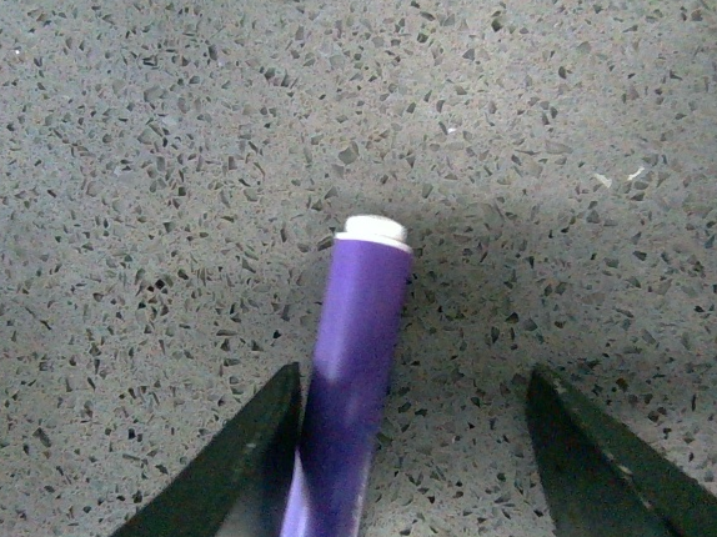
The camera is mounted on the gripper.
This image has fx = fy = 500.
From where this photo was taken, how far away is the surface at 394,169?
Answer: Its depth is about 107 mm.
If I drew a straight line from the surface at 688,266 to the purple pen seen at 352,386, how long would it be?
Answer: About 72 mm, straight-line.
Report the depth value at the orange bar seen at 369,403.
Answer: This photo doesn't show any orange bar.
